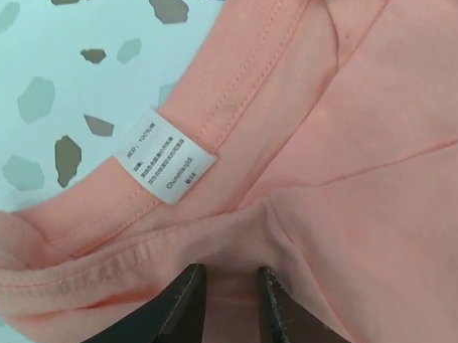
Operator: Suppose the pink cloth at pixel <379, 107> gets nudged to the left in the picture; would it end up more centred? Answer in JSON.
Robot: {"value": "yes"}
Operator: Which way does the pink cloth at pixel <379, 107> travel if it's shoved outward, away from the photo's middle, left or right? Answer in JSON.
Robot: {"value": "right"}
